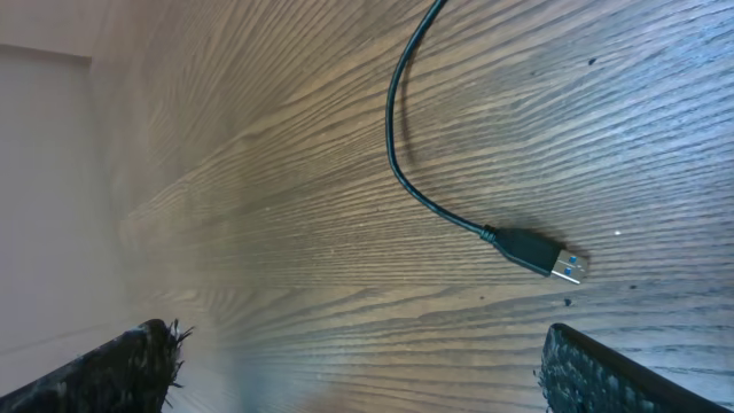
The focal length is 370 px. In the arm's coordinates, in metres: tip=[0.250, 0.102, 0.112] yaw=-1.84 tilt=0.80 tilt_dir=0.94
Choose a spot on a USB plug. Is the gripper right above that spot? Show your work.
USB plug: pixel (533, 251)
Where the gripper would land: (528, 250)
Offset right in the picture ~ 0.001 m
Offset up in the picture ~ -0.001 m
Picture right, in the arm's axes = (cos(yaw), sin(yaw)) = (cos(-1.84), sin(-1.84)) = (-0.266, -0.964)
Picture up, in the arm's axes = (-sin(yaw), cos(yaw)) = (0.964, -0.266)
Move = offset right * picture right + offset up * picture up = 0.001 * (-0.266, -0.964) + (-0.001) * (0.964, -0.266) = (-0.001, -0.001) m
New position = tip + move = (0.250, 0.102) + (-0.001, -0.001) = (0.249, 0.101) m
Distance to move = sqrt((-0.001)**2 + (-0.001)**2) = 0.001 m
Lined up (within 0.02 m)? 0.001 < 0.02, so yes
